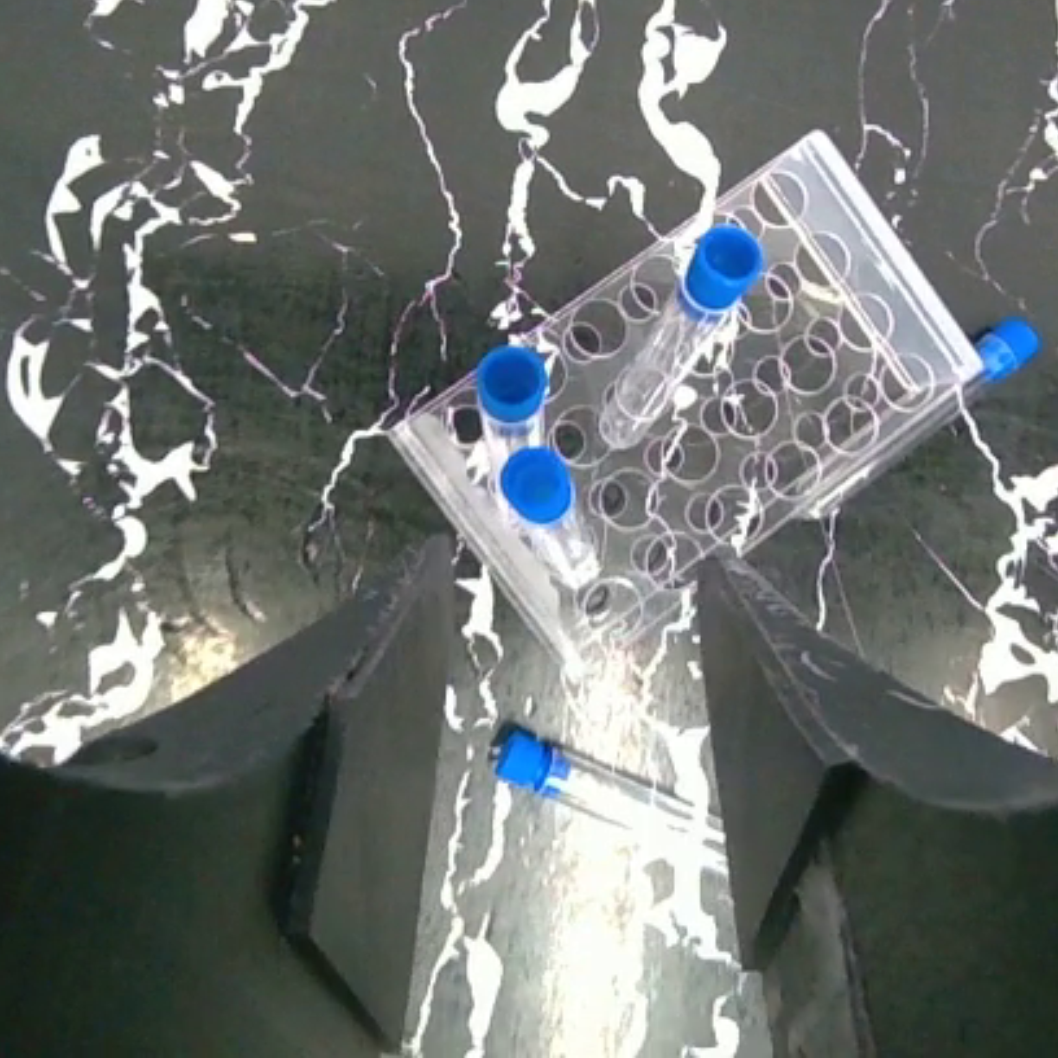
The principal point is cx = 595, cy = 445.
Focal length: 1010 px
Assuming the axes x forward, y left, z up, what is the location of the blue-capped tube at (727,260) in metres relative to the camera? 0.199, -0.026, 0.036
